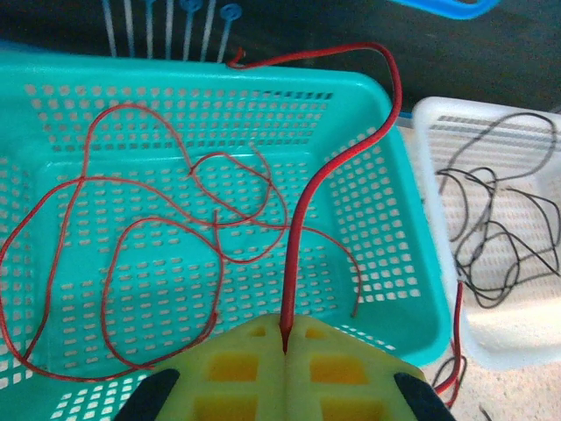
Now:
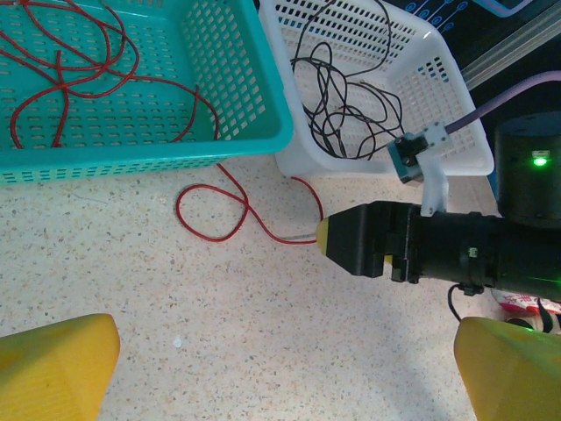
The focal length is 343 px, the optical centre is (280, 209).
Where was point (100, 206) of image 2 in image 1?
hidden
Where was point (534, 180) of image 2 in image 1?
moved
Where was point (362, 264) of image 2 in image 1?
out of view
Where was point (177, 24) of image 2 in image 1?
[320, 159]
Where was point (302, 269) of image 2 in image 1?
out of view
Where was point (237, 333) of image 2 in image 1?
out of view
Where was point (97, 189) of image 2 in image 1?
hidden
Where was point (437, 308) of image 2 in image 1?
out of view
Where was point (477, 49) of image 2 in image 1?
out of view
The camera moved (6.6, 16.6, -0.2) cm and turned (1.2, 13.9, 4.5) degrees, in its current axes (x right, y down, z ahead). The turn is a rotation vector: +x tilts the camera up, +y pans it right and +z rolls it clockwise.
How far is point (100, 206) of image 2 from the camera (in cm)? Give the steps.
Same point in image 1: hidden, so can't triangulate
Estimated depth: about 30.0 cm
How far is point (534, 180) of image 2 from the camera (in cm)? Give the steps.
Same point in image 1: it moved, so can't triangulate
Estimated depth: about 20.2 cm
